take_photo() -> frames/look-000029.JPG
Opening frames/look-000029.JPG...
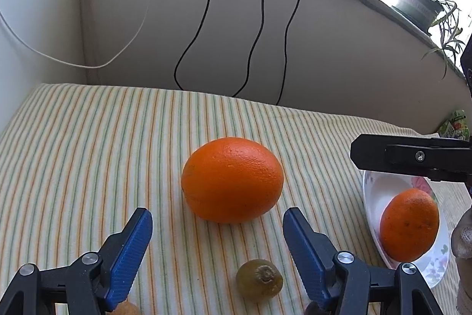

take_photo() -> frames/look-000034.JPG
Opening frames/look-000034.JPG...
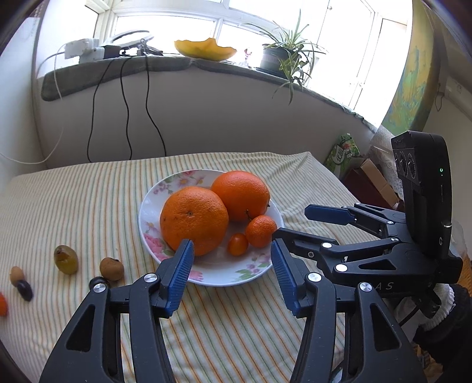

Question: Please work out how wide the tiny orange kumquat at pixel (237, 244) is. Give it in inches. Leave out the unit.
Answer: 0.9

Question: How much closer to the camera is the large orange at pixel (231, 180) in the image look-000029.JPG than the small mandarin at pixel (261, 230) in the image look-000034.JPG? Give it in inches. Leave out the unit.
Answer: 1.6

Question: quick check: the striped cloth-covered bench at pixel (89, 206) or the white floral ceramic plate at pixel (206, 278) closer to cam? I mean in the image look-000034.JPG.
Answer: white floral ceramic plate

